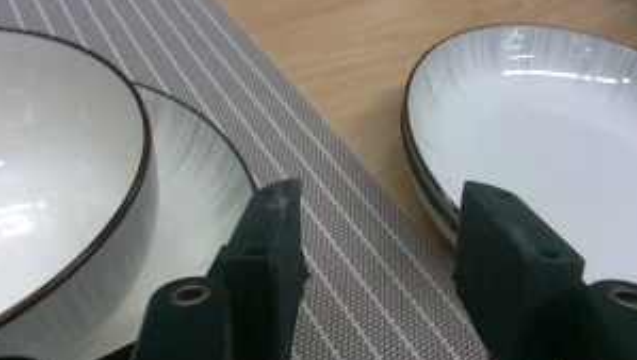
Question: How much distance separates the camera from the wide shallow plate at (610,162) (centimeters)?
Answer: ~22.9 cm

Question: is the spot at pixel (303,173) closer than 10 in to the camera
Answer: Yes

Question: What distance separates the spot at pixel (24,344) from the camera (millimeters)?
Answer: ~99 mm

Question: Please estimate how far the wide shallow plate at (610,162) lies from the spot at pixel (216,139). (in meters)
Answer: ~0.194 m

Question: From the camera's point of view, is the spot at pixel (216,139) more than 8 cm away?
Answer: Yes

